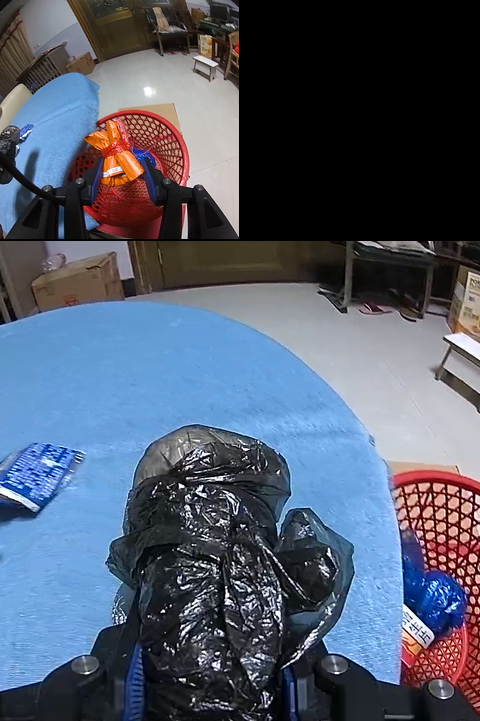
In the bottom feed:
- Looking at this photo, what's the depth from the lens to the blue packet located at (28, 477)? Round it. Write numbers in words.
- Nine inches
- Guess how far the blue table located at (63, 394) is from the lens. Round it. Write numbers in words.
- Thirteen inches
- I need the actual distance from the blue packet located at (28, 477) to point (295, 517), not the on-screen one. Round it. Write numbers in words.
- Eight inches
